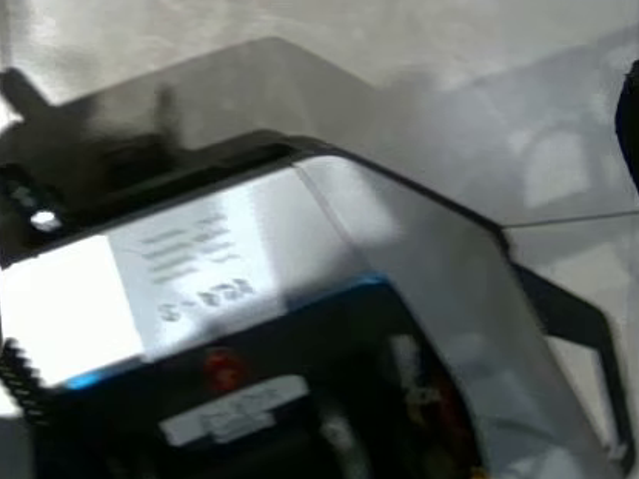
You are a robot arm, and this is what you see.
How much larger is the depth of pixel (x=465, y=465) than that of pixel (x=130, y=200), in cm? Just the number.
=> 14.3
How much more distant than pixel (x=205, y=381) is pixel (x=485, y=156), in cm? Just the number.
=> 30.9
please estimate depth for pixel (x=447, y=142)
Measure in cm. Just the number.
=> 98.5
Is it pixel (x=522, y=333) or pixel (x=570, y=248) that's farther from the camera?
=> pixel (x=570, y=248)
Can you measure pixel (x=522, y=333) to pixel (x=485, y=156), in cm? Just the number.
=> 28.0
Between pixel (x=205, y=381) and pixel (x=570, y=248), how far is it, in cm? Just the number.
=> 49.8
